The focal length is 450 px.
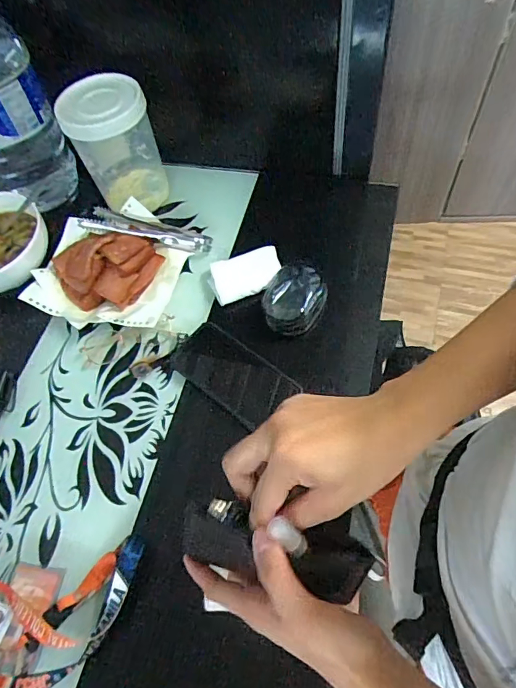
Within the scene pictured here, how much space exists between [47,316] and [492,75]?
1311 mm

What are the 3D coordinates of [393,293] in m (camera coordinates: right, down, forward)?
(0.458, -0.170, 1.509)

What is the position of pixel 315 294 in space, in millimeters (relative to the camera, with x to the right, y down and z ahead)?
(76, -65, 596)

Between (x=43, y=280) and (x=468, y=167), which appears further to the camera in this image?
(x=468, y=167)

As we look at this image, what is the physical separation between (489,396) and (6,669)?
20.25 inches

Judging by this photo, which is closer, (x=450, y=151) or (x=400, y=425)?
(x=400, y=425)

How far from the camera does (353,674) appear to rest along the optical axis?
25.2cm

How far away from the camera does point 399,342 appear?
3.499 feet

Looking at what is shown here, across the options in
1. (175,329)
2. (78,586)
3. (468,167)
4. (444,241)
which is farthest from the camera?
(444,241)

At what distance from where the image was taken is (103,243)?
636mm

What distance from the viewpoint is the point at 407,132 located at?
1435 mm

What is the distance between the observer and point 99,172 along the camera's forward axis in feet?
2.208

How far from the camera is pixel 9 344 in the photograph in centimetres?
61.7

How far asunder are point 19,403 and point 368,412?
502 mm

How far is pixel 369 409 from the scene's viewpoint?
28.2cm

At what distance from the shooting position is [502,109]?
1289mm

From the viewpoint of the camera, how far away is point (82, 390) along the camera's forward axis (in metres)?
0.595

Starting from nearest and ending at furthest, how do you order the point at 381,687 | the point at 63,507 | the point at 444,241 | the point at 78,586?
the point at 381,687, the point at 78,586, the point at 63,507, the point at 444,241

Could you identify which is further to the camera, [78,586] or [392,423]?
[78,586]

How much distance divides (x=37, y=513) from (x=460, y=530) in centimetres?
45.7

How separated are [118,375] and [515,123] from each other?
1.368 meters

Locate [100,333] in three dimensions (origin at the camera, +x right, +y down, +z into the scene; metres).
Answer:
(-0.220, -0.015, 0.623)

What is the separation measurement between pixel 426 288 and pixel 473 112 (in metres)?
0.539
